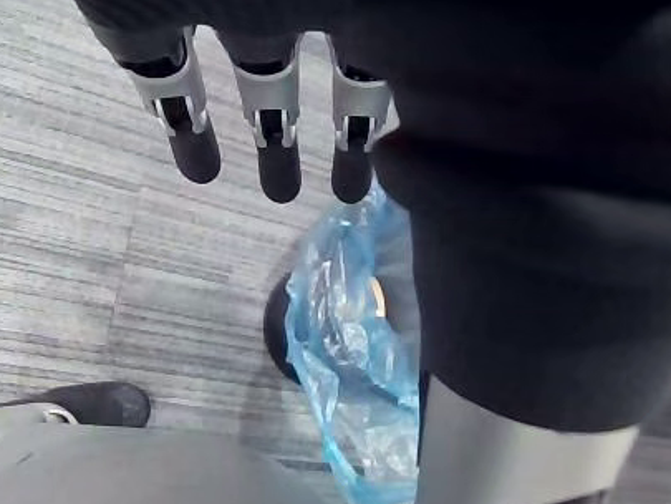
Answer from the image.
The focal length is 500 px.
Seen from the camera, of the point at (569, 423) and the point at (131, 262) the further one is the point at (131, 262).
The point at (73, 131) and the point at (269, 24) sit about 56.9 centimetres from each other.
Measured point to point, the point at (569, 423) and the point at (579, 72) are 4.8 centimetres apart.
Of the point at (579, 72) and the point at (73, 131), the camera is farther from the point at (73, 131).
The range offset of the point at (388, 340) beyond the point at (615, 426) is 32.3 centimetres.
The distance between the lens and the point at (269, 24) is 7.5 centimetres.
